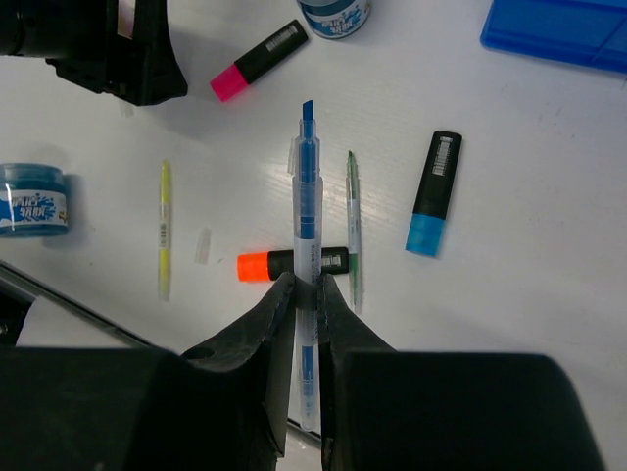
Looking at the blue cap, how wide is it in cm? Number only.
2.5
Depth-wise, the round blue jar at [33, 208] or the blue cap: which comes first?
blue cap
Find the real distance, not the image one, between the round blue jar at [33, 208] and the thin blue pen at [308, 182]. Report lengths in cm. Number only.
38.7
